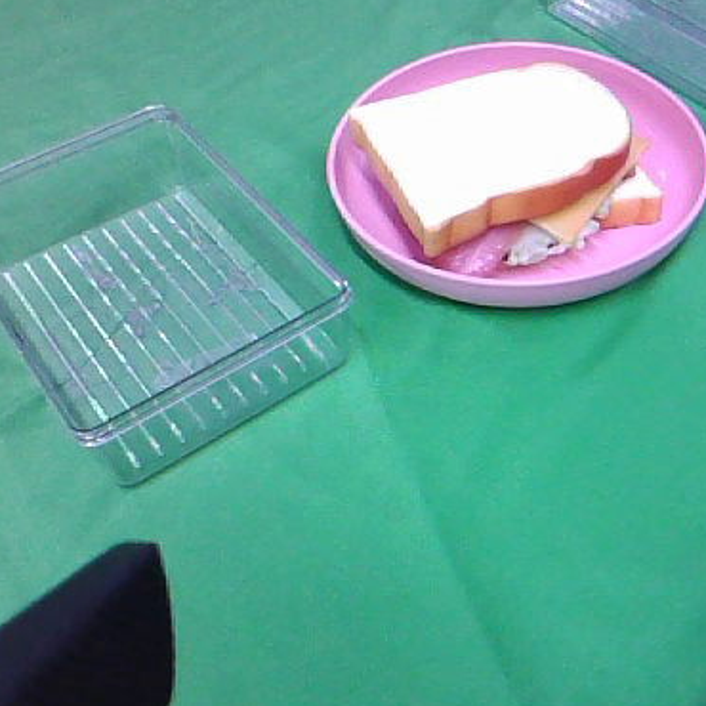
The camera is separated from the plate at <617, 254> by 50.1 centimeters.
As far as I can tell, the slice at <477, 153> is 49.0 centimeters from the camera.
